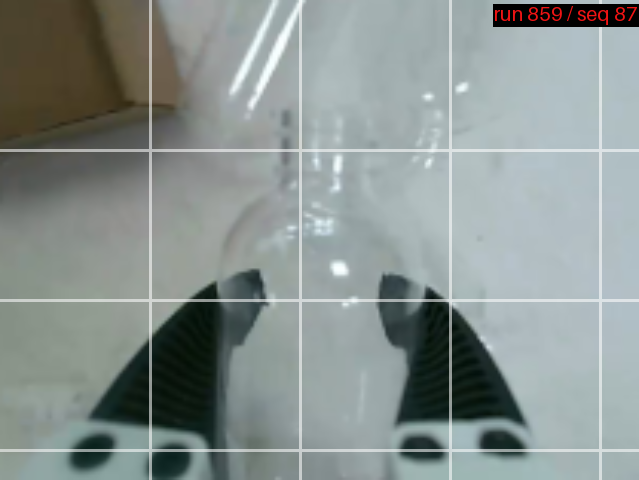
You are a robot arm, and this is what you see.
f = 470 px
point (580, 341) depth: 222 mm.
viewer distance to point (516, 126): 204 mm.
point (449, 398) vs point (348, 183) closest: Point (449, 398).
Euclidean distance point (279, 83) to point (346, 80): 29 mm.
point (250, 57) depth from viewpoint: 204 mm.
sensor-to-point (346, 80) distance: 204 mm.
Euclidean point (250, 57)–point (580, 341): 200 mm.
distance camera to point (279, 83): 206 mm.
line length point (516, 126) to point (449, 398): 152 mm.
